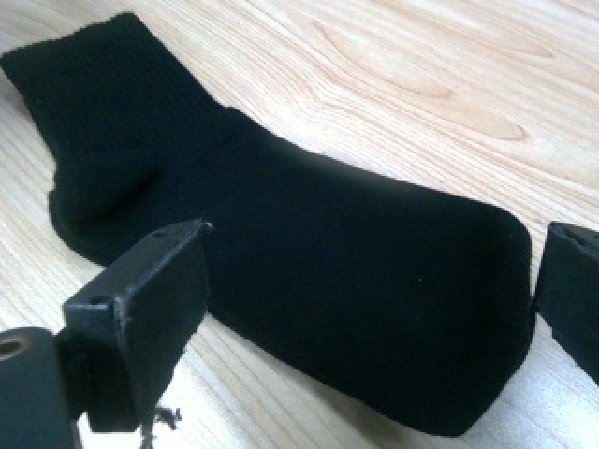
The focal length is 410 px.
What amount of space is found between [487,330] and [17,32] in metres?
0.309

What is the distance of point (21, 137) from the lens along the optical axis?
0.701 ft

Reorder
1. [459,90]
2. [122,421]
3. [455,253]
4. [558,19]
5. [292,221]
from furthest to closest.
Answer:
1. [558,19]
2. [459,90]
3. [292,221]
4. [455,253]
5. [122,421]

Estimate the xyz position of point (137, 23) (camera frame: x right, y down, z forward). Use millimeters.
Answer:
(-91, -114, 237)

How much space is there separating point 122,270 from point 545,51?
242 mm

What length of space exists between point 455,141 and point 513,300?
0.314 feet

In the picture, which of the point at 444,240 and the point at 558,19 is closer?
the point at 444,240

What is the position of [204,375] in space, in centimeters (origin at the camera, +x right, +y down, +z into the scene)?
(-3.2, 5.2, 14.4)

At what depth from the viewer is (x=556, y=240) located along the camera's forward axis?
82mm

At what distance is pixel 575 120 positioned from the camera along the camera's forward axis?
18.7 centimetres

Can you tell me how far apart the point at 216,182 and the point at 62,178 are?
0.218 ft

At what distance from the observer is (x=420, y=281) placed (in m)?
0.137

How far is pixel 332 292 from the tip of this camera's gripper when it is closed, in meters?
0.036

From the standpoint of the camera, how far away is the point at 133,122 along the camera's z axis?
0.653 feet

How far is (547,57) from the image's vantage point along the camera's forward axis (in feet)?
0.695

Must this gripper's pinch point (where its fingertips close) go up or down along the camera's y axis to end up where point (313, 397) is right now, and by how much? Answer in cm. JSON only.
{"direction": "down", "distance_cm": 5.2}

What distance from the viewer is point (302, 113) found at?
0.672ft

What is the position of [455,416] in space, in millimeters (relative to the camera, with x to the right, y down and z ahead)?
(49, 60, 123)

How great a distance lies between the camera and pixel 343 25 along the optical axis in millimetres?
240

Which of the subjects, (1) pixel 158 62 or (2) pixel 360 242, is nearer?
(2) pixel 360 242

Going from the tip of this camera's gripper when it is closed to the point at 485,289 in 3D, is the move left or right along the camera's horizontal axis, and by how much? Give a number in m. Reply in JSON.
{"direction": "right", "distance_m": 0.040}

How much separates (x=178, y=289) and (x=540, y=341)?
0.410 ft

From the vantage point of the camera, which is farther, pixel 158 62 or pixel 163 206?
pixel 158 62

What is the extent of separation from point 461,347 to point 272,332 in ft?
0.209

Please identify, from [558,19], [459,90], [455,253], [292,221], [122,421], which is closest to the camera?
[122,421]

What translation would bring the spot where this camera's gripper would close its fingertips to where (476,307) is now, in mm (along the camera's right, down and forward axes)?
(37, 19, 9)

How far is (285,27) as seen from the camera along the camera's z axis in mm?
243
